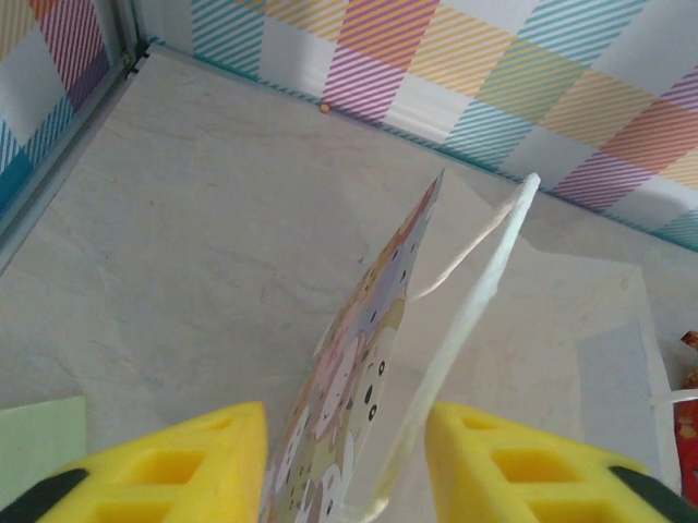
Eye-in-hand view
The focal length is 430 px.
> Say the depth of the surface at 328,243.
A. 47 centimeters
B. 89 centimeters
C. 25 centimeters
A.
> The surface at 532,385 and the surface at 587,75: which is further from the camera?
A. the surface at 587,75
B. the surface at 532,385
A.
> How far away does the surface at 29,22 sit from the point where this was shot?
A. 79 centimeters
B. 40 centimeters
C. 308 centimeters
D. 156 centimeters
B.
> What's the z-distance of the surface at 589,65 from the camera?
A. 98 centimeters
B. 45 centimeters
B.
> Say whether the surface at 445,181 sits closer to the lens than the surface at 431,21 does.
A. No
B. Yes
B.
> what's the real distance the surface at 589,65 to the surface at 431,21
A. 17 centimeters
B. 7 centimeters
C. 11 centimeters
A.
